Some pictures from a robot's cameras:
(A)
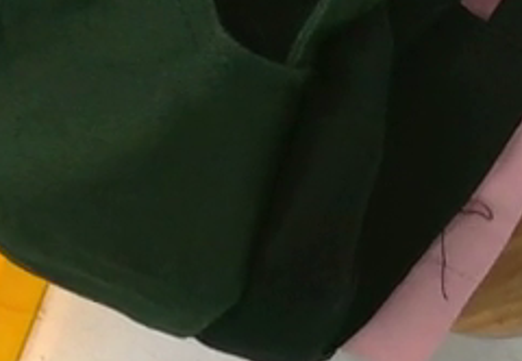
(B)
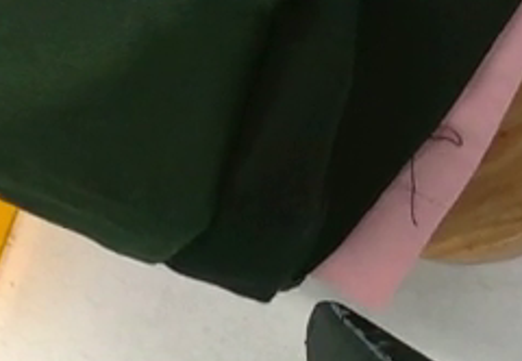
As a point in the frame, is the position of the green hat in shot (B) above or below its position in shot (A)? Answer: Above
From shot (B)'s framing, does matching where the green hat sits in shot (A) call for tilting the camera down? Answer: No
